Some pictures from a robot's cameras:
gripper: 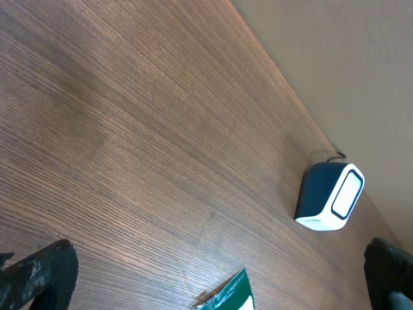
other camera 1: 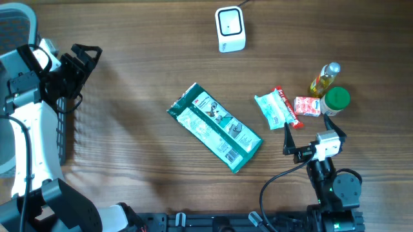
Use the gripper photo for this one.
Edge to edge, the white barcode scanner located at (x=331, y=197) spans 10.4 centimetres.
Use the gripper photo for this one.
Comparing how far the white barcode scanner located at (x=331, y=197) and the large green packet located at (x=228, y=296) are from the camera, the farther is the white barcode scanner.
